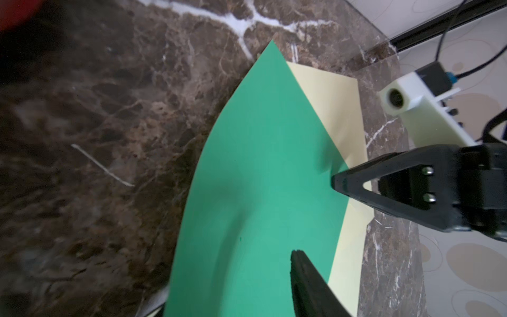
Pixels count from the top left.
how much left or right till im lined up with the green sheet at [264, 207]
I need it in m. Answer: Right: 0.010 meters.
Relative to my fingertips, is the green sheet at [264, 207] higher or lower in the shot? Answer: Higher.
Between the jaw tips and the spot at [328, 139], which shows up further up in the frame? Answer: The spot at [328, 139].
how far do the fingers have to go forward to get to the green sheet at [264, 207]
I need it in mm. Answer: Approx. 41 millimeters.
